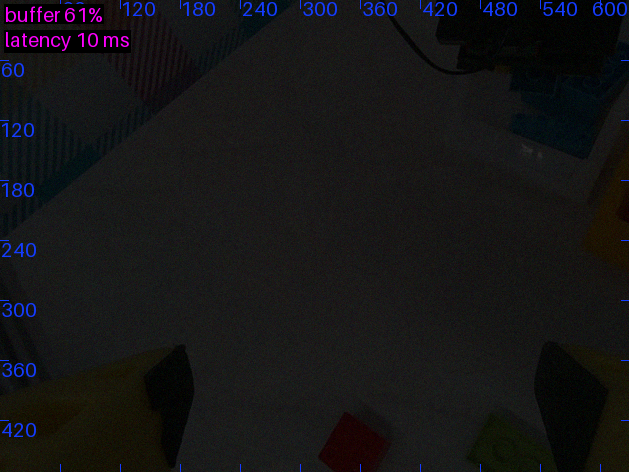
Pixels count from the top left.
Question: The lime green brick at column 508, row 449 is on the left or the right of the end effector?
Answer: Right

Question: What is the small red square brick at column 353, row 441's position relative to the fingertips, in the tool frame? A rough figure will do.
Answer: 0 cm left; 18 cm down; 11 cm forward

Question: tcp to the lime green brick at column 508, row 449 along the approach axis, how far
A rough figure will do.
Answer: 10 cm

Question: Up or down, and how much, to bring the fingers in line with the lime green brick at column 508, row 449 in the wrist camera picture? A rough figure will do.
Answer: 17 cm down

